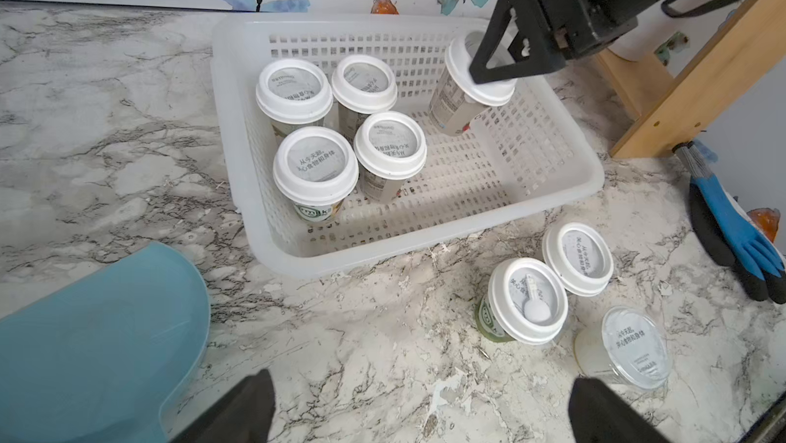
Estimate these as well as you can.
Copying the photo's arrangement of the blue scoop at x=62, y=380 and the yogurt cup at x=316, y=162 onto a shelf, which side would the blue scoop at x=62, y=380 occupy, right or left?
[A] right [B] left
[B]
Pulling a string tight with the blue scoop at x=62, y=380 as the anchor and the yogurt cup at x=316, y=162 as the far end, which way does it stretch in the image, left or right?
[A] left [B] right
[B]
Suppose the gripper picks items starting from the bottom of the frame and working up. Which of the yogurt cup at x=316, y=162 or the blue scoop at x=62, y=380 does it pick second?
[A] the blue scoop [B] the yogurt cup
[B]
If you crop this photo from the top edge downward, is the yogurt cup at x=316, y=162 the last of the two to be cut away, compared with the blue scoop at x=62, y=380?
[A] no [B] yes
[A]
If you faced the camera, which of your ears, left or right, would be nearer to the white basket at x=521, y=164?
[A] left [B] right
[A]
